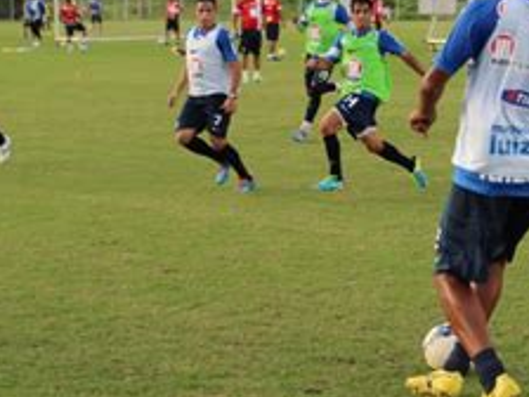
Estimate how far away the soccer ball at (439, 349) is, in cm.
537.9
